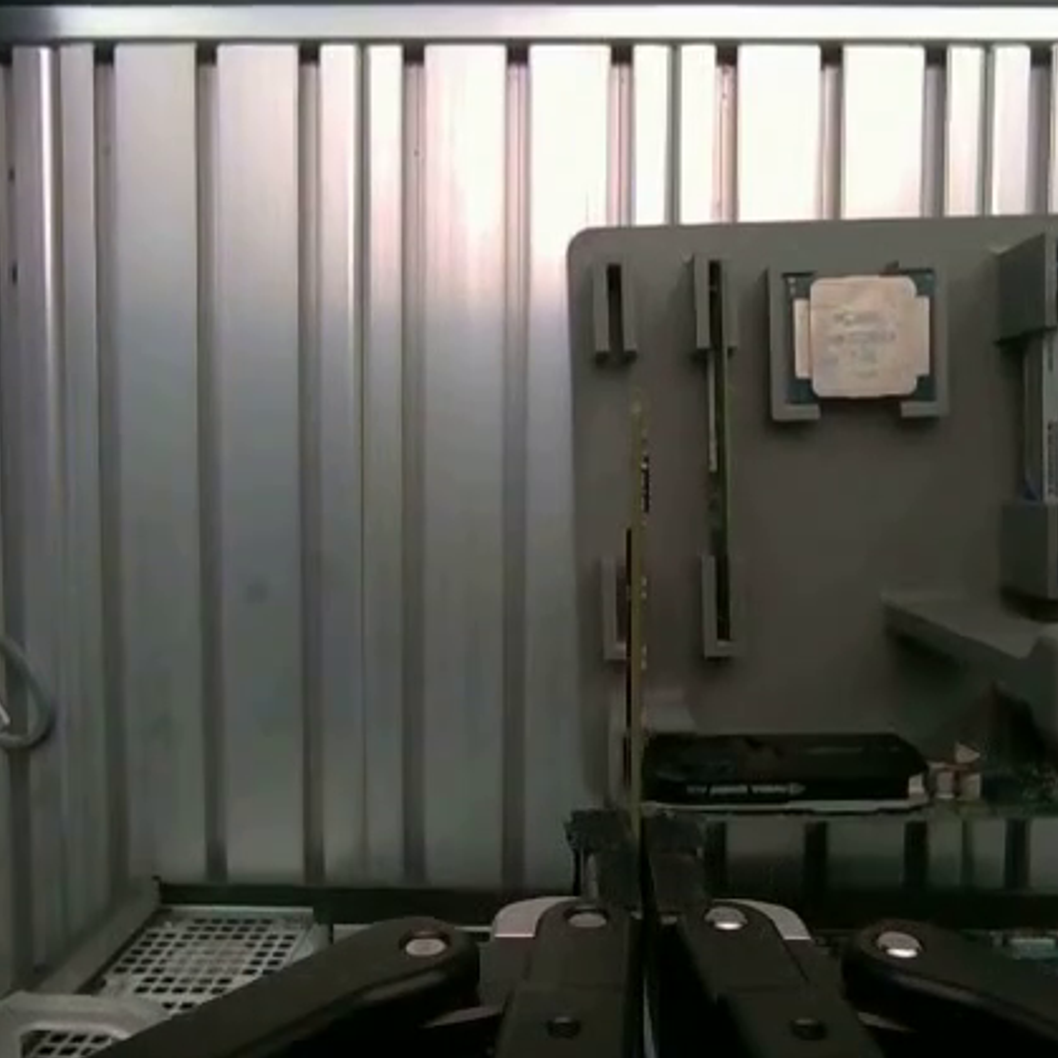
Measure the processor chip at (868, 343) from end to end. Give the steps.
Actual size ≈ 4.3 cm
Edge pixels: (868, 276), (868, 397)
Size in the image = 397 − 276 = 121 px
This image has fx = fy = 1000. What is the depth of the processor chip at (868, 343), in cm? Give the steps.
Distance = focal length × actual size ÷ size in the image = 1000 × 4.3 ÷ 121 = 35.5 cm
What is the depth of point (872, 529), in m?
0.370
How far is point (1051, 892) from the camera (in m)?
0.371
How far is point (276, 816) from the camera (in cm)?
38.6
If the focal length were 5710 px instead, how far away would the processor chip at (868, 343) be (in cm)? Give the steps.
Distance = focal length × actual size ÷ size in the image = 5710 × 4.3 ÷ 121 = 202.9 cm
